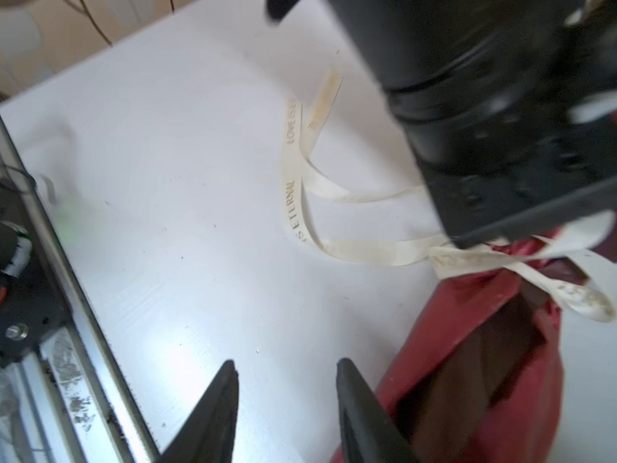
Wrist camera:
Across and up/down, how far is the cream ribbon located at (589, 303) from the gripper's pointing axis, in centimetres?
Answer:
Move 24 cm right and 6 cm down.
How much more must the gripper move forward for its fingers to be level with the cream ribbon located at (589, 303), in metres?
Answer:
I'd say 0.09 m.
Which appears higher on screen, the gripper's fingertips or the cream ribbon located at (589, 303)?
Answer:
The cream ribbon located at (589, 303) is higher in the image.
